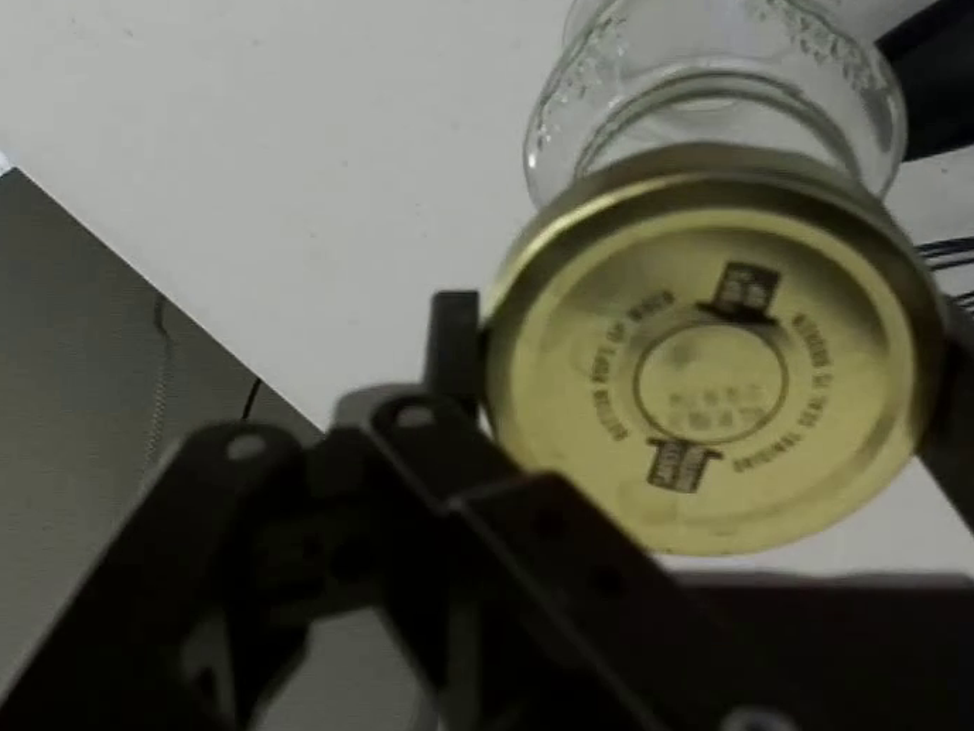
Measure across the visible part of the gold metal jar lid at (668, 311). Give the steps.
Physical size ~ 6.6 cm
Opposite edges: (533, 222), (902, 465)
Apparent size = sqrt((902 - 533)**2 + (465 - 222)**2) = 442 px
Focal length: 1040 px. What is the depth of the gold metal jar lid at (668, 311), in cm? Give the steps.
Depth = focal length * physical size / apparent size = 1040 * 6.6 / 442 = 15.5 cm
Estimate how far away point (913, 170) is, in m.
0.375
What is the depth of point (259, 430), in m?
0.114
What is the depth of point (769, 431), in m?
0.152
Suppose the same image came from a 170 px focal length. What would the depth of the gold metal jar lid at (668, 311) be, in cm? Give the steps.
Depth = focal length * physical size / apparent size = 170 * 6.6 / 442 = 2.5 cm
